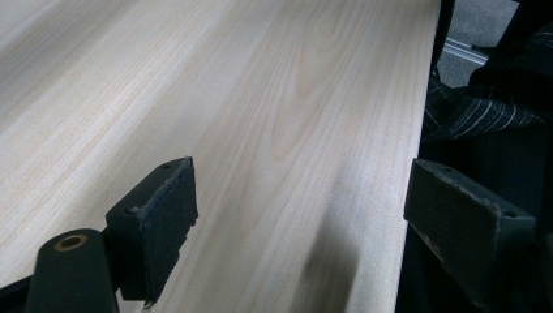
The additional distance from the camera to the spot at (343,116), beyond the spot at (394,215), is 21 millimeters.
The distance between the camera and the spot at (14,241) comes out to 111 millimeters.
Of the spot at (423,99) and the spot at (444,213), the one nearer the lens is the spot at (444,213).
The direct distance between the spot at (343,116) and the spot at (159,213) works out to 117 millimeters.
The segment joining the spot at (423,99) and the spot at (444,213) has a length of 114 millimeters.
